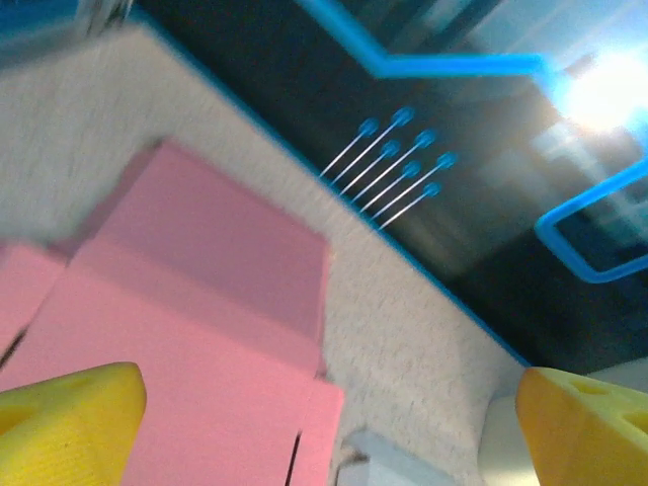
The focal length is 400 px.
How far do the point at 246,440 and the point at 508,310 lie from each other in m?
0.449

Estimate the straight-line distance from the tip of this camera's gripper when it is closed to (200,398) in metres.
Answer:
0.204

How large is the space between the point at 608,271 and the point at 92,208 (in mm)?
575

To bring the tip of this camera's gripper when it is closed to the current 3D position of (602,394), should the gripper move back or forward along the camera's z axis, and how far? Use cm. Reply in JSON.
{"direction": "back", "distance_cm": 1.9}

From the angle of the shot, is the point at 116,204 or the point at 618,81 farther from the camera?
the point at 618,81

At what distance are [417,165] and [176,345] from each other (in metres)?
0.343

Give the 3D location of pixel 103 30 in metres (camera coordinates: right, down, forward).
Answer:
(-0.237, -0.227, 0.419)

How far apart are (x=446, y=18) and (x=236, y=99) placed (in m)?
0.256

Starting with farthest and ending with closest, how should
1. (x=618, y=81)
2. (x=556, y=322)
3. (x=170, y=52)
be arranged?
(x=556, y=322), (x=170, y=52), (x=618, y=81)

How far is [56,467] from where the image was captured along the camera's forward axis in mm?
66

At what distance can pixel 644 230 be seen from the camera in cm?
44.5

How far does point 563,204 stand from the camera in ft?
1.490

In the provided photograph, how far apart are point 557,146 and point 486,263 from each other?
18.1 cm

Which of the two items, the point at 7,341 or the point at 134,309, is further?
the point at 134,309

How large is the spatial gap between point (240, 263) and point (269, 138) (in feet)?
0.701

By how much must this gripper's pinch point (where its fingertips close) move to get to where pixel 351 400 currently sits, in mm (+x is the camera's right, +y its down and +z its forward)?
(25, 117, 283)

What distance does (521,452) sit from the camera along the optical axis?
40.1 centimetres

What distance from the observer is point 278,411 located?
0.292 metres

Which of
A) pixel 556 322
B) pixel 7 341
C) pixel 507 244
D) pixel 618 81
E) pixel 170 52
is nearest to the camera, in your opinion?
pixel 7 341

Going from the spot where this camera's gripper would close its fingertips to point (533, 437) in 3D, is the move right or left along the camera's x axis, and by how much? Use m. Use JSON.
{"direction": "right", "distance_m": 0.045}

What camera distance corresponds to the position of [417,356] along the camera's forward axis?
0.462 meters

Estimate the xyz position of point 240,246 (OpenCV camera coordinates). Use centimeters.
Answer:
(-7.4, 0.4, 35.0)

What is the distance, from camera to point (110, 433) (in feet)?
0.266

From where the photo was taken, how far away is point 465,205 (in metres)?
0.493

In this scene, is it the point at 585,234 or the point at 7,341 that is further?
the point at 585,234

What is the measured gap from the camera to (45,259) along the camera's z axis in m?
0.242

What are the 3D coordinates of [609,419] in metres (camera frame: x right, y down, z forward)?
(0.047, 0.030, 0.065)
